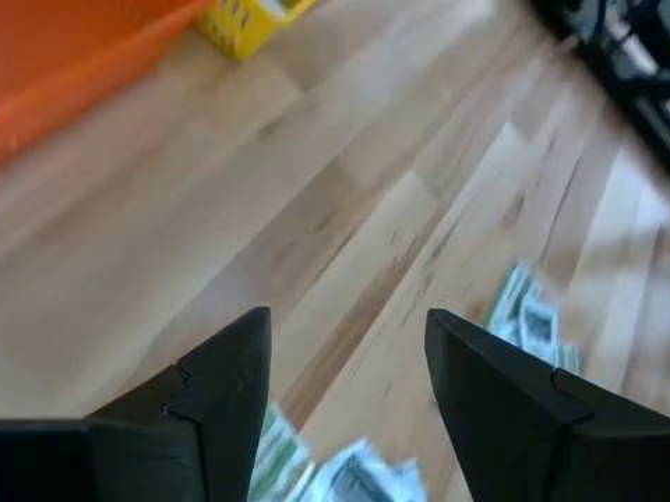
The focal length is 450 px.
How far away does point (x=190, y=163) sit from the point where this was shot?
That's 0.243 meters.

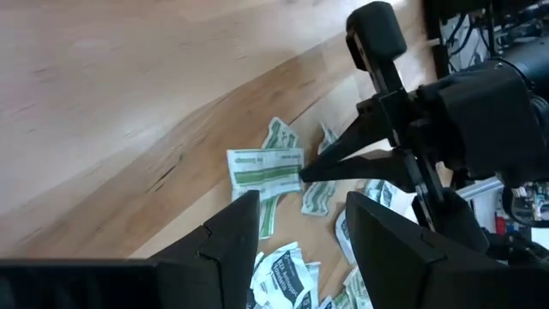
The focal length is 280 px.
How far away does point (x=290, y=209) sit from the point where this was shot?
That's 0.213 meters.

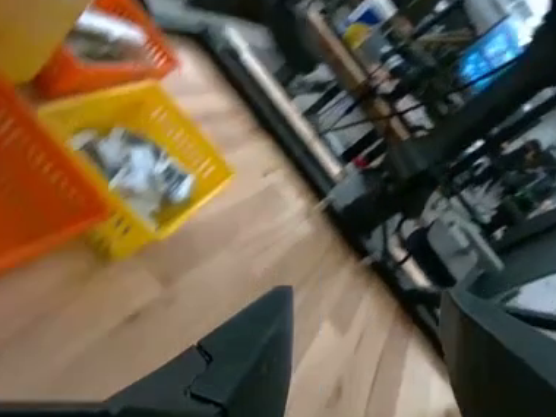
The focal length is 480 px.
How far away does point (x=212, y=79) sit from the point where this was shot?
That's 0.690 meters.

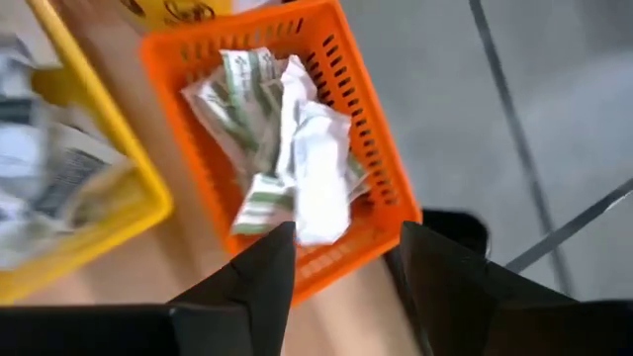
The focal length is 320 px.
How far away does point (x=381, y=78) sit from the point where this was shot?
That's 1.015 meters.

